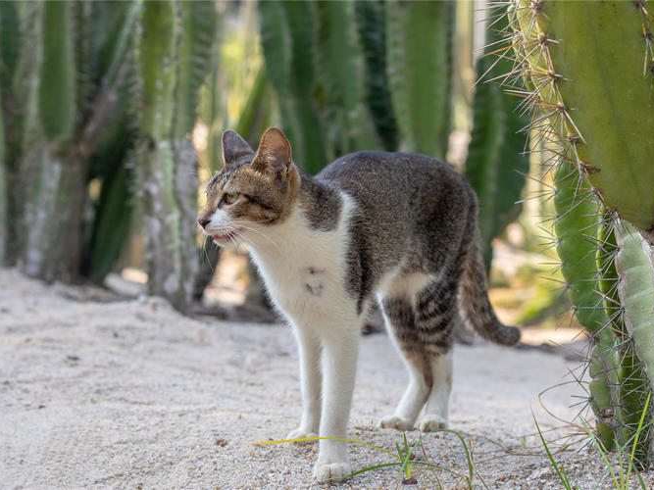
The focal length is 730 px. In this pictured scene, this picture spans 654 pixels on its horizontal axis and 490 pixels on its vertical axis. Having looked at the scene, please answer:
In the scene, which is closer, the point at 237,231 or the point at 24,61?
the point at 237,231

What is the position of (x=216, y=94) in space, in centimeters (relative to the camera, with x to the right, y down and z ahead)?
(-105, -143, 691)

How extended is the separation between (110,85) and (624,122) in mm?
4762

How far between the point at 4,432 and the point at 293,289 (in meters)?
1.28

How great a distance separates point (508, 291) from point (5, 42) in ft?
21.0

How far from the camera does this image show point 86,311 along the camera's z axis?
4.57 metres

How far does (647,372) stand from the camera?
7.09 ft

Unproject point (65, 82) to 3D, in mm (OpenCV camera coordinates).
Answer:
(-1962, -1216, 5469)

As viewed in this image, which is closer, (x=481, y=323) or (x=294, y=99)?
(x=481, y=323)

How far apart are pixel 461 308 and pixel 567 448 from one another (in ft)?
2.99

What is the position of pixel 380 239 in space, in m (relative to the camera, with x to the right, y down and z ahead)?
(0.21, -0.02, 2.82)

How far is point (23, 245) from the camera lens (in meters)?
5.71

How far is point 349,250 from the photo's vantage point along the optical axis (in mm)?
2634

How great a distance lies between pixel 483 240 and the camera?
199 inches

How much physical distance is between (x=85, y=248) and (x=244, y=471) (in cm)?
435

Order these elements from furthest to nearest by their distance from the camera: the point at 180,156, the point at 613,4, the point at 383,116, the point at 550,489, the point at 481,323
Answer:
the point at 383,116, the point at 180,156, the point at 481,323, the point at 550,489, the point at 613,4

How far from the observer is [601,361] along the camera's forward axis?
2.43 metres

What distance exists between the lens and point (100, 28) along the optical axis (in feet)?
20.1

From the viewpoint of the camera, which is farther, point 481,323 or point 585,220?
point 481,323

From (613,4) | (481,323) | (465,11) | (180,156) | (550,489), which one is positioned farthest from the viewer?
(465,11)

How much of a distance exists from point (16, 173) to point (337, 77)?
9.32 ft

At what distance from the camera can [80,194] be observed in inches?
233

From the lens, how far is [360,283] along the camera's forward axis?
104 inches
